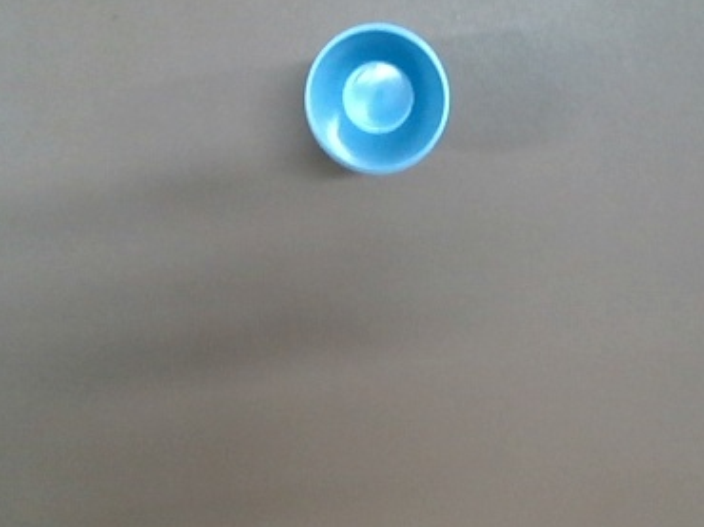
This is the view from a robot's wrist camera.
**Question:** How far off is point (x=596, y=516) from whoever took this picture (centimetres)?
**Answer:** 56.7 cm

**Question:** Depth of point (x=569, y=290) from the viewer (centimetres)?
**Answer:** 52.6 cm

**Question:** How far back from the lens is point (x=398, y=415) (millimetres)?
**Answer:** 554 mm

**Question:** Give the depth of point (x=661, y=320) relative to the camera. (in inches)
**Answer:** 20.8 in

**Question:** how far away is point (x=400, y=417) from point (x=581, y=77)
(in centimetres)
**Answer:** 27.7 cm

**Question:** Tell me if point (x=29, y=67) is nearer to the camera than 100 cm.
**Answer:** Yes

